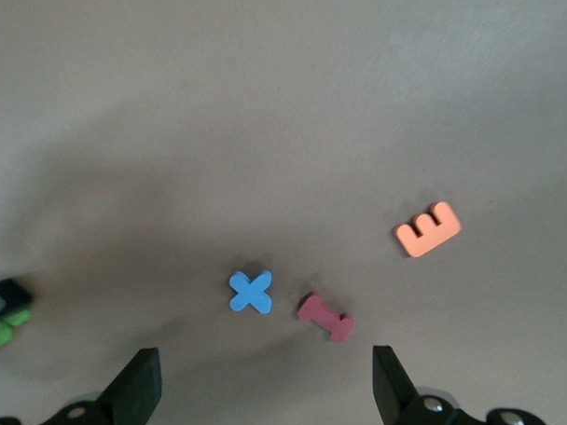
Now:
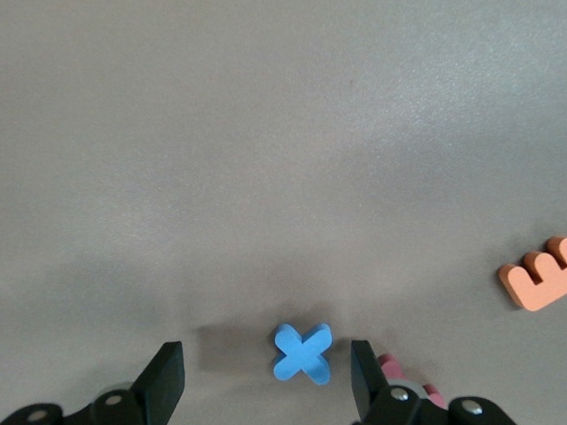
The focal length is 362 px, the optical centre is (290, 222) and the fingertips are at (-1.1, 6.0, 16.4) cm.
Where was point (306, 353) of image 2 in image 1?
[252, 291]
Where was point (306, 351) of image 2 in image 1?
[252, 289]
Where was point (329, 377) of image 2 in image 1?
[270, 307]
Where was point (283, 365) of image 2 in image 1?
[236, 300]
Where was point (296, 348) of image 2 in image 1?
[245, 287]
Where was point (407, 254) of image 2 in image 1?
[326, 218]
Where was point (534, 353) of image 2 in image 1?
[421, 288]
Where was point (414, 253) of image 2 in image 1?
[331, 217]
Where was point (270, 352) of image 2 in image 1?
[227, 291]
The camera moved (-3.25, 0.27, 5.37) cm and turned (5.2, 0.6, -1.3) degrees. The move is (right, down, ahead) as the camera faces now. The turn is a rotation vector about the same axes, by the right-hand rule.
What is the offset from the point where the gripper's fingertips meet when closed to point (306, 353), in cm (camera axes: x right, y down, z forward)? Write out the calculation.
Same point in image 1: (252, 291)
Lens distortion: small
Corrected for the turn = (252, 291) rotated by (-5.2, -0.6, 1.3) degrees = (245, 325)
Shift in x = 245 − 306 = -61 px
Pixels from centre = 245 − 290 = -45 px
Depth = (focal length × move right − pixels from centre × move ahead) ÷ shift = (362 × (-3.25) − (-45) × 5.37) ÷ (-61) = (-1176.5 − (-241.65)) ÷ (-61) = -934.85 ÷ (-61) = 15.3 cm
Right of the camera = (x − centre x) × depth ÷ focal length = (306 − 290) × 15.3 ÷ 362 = 0.7 cm
Down from the camera = (y − centre y) × depth ÷ focal length = (353 − 222) × 15.3 ÷ 362 = 5.5 cm
From the fingertips = (right, down, depth) − fingertips = (0.7, 5.5, 15.3) − (-1.1, 6.0, 16.4) = (1.8, -0.5, -1.1) cm
Between the fingers? yes
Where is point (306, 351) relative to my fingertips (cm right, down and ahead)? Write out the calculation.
Same point in image 1: (252, 289)
Lens distortion: small
Corrected for the turn = (252, 289) rotated by (-5.2, -0.6, 1.3) degrees = (245, 323)
Shift in x = 245 − 306 = -61 px
Pixels from centre = 245 − 290 = -45 px
Depth = (focal length × move right − pixels from centre × move ahead) ÷ shift = (362 × (-3.25) − (-45) × 5.37) ÷ (-61) = (-1176.5 − (-241.65)) ÷ (-61) = -934.85 ÷ (-61) = 15.3 cm
Right of the camera = (x − centre x) × depth ÷ focal length = (306 − 290) × 15.3 ÷ 362 = 0.7 cm
Down from the camera = (y − centre y) × depth ÷ focal length = (351 − 222) × 15.3 ÷ 362 = 5.5 cm
From the fingertips = (right, down, depth) − fingertips = (0.7, 5.5, 15.3) − (-1.1, 6.0, 16.4) = (1.8, -0.5, -1.1) cm
Between the fingers? yes
